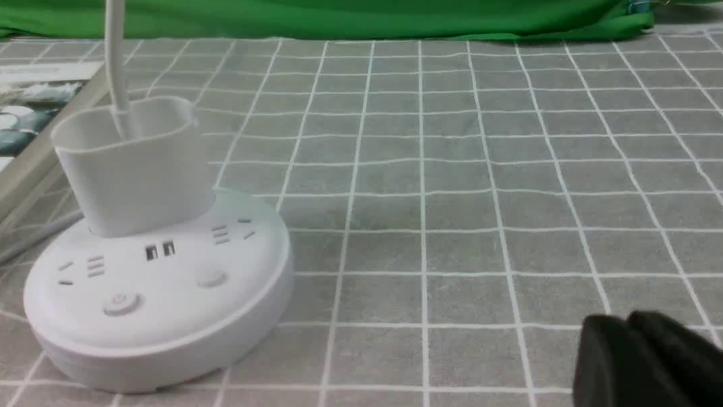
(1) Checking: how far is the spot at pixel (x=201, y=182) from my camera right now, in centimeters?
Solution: That's 34 centimeters.
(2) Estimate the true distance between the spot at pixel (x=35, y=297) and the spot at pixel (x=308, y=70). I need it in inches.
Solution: It's about 13 inches.
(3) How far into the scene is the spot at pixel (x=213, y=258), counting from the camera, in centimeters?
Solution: About 32 centimeters from the camera.
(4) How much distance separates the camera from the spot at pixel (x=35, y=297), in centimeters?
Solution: Roughly 31 centimeters from the viewpoint.
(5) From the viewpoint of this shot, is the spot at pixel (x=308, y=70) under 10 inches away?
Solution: No
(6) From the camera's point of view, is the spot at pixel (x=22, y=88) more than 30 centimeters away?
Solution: Yes
